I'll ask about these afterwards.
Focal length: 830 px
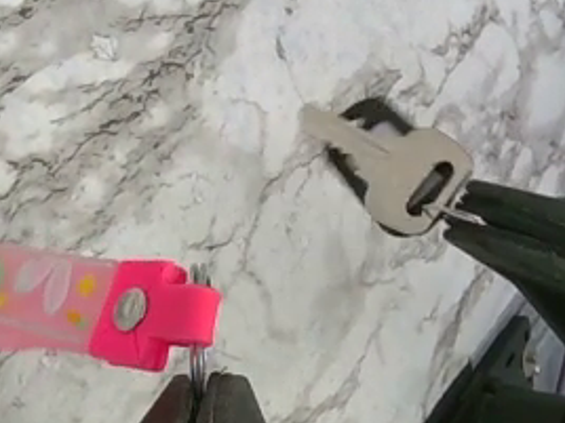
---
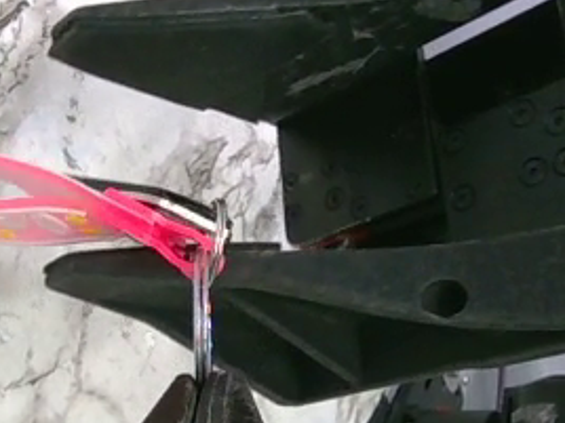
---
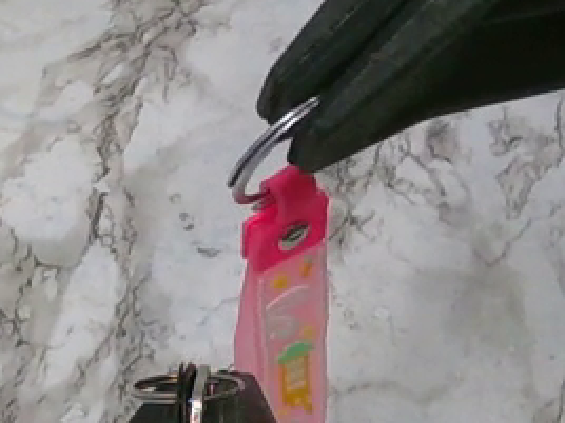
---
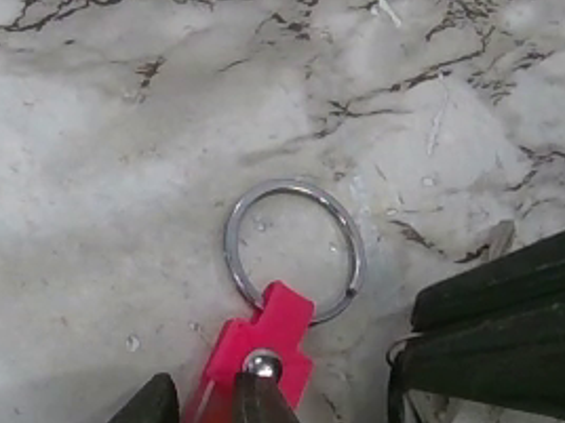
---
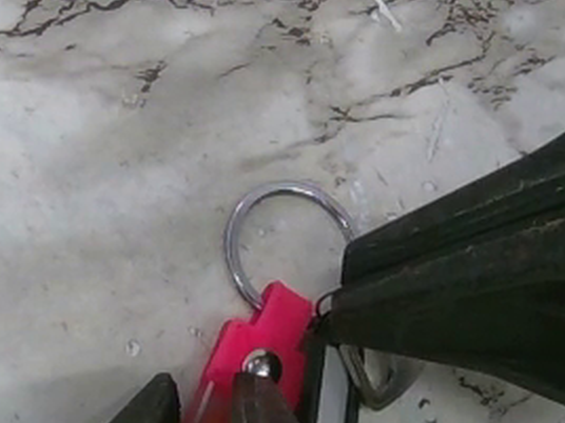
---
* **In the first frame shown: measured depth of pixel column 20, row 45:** 9.4 inches.
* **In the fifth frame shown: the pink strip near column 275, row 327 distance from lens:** 6.1 inches.
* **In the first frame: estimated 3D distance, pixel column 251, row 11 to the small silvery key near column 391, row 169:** 6.5 inches.
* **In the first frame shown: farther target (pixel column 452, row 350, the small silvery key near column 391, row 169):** Pixel column 452, row 350.
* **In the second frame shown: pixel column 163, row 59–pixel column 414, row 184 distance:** 2.7 inches.
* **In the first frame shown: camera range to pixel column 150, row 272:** 5.5 inches.
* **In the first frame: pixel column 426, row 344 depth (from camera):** 19.4 inches.
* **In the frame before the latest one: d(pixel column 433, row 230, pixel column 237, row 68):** 2.1 inches.
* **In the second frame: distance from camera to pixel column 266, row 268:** 6.6 inches.
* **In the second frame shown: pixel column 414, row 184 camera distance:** 8.2 inches.
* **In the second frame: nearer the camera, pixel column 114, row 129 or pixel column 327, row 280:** Pixel column 327, row 280.
